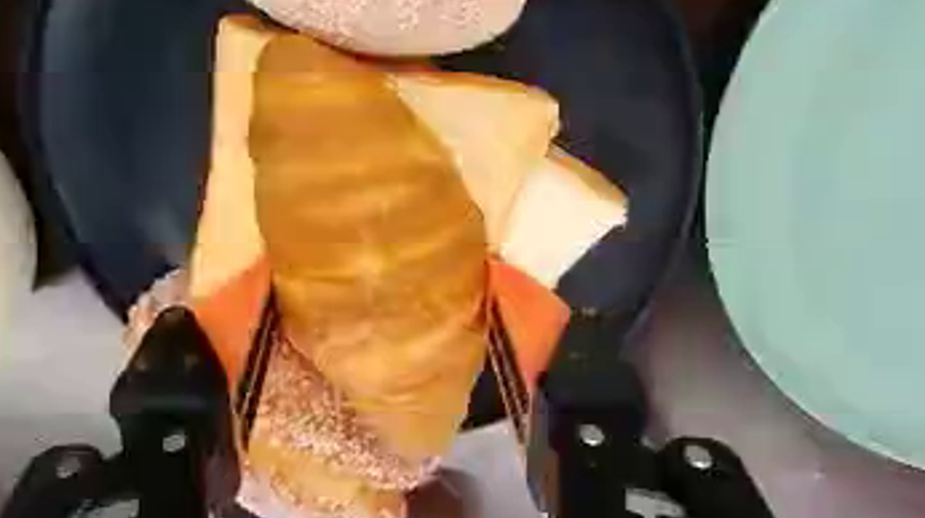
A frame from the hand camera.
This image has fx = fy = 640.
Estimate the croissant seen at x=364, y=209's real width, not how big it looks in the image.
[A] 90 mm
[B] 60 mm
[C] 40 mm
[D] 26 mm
[B] 60 mm
